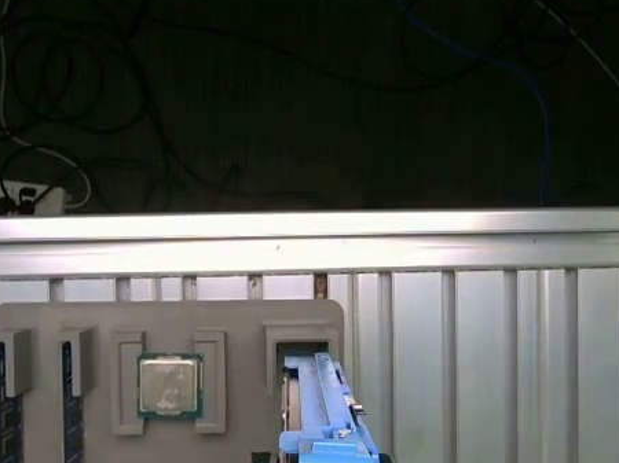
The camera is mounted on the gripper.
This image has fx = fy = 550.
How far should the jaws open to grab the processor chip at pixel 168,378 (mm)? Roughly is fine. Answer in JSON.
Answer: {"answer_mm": 34}
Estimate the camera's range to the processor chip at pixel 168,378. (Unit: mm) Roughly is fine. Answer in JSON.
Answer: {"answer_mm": 310}
